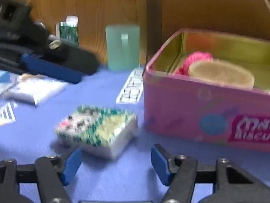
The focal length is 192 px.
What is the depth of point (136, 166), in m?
0.16
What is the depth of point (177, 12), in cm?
39.2
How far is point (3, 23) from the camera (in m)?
0.07
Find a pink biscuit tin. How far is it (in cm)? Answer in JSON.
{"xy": [233, 118], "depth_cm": 15.0}
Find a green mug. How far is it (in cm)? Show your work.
Pixel: (123, 49)
Opposite edges: (106, 47), (139, 47)
Apparent size = 139 - 106 = 33 px
Physical size ≈ 7.1 cm
Depth = focal length × physical size / apparent size = 192 × 7.1 / 33 = 41.3 cm
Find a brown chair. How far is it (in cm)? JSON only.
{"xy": [213, 7], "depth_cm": 35.8}
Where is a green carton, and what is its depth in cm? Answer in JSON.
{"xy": [69, 31], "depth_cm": 39.4}
